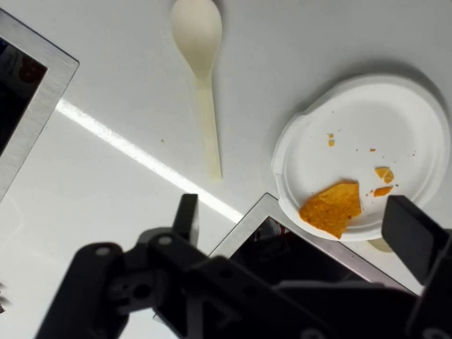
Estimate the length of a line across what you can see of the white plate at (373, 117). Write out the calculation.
True size ≈ 15.2 cm
Edge pixels: (285, 214), (439, 102)
Size in the image = √((439 - 285)² + (214 - 102)²) = 190 px
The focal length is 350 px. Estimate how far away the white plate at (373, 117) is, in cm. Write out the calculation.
Depth = focal length × true size / size in the image = 350 × 15.2 / 190 = 28.0 cm
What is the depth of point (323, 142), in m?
0.291
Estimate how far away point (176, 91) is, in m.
0.266
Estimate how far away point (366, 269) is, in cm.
35.2
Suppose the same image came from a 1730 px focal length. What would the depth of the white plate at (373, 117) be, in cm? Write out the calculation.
Depth = focal length × true size / size in the image = 1730 × 15.2 / 190 = 138.4 cm
